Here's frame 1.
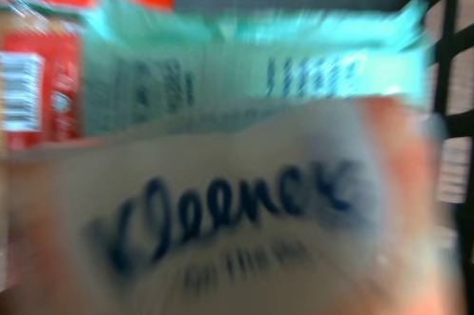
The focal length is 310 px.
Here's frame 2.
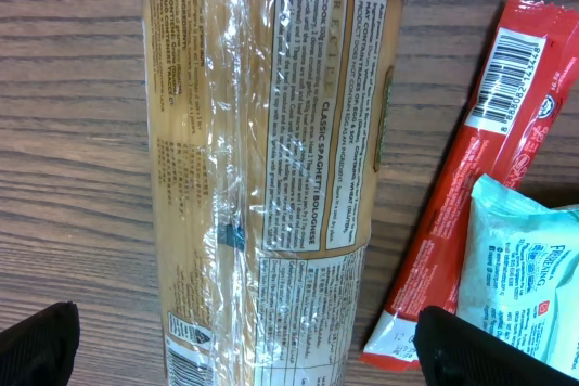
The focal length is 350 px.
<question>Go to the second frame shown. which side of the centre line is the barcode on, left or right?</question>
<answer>Right.</answer>
